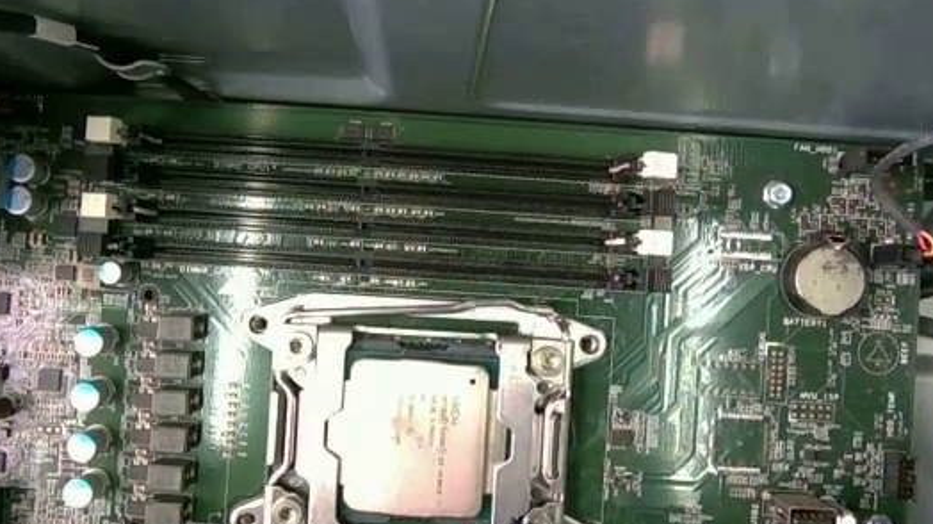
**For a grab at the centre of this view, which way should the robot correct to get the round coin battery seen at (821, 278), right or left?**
right

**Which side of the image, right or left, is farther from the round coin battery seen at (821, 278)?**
left

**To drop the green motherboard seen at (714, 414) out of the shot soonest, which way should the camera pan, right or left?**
left

